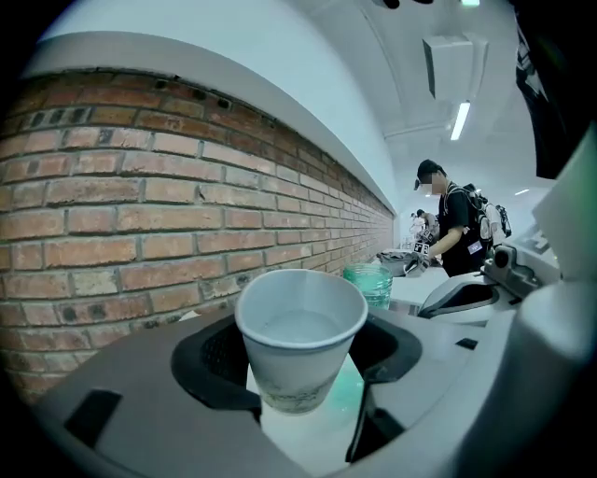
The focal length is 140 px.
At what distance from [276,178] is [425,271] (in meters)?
1.097

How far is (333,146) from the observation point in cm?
56.0

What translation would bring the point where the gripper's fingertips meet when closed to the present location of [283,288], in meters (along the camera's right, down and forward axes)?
(-0.020, -0.011, 0.001)

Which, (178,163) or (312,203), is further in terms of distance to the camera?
(312,203)

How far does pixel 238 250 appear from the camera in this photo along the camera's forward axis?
0.356m

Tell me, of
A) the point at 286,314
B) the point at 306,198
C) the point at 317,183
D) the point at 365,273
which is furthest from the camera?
the point at 317,183

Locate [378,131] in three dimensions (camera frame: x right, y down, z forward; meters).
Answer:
(1.124, -1.475, 1.529)

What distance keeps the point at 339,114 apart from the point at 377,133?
4.795 feet

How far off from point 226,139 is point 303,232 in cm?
41.0

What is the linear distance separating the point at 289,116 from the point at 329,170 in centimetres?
40.3

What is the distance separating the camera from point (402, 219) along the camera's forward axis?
317.4 centimetres

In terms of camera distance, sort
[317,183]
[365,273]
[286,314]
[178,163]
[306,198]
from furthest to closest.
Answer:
1. [317,183]
2. [306,198]
3. [178,163]
4. [365,273]
5. [286,314]

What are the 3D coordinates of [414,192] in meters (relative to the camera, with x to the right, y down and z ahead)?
(3.140, -1.189, 3.049)

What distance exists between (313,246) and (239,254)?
33.8 centimetres

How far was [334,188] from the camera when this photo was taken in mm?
760

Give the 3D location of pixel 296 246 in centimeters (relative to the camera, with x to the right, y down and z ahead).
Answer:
(-0.5, 3.3, 52.3)

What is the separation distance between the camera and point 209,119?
269 millimetres

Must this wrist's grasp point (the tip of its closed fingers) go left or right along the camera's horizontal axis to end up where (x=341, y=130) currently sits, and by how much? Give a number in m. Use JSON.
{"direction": "right", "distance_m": 0.194}

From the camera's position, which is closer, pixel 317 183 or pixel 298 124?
pixel 298 124

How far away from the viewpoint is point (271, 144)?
43.0 centimetres

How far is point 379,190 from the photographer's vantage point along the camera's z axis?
48.42 inches

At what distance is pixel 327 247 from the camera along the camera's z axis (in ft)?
2.299

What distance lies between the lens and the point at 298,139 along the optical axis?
528 millimetres

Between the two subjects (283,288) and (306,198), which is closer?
(283,288)

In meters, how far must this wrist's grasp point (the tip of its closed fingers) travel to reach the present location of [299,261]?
0.433

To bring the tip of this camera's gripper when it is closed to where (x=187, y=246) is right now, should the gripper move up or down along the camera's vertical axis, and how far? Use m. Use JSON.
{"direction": "up", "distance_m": 0.034}

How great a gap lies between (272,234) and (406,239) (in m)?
3.848
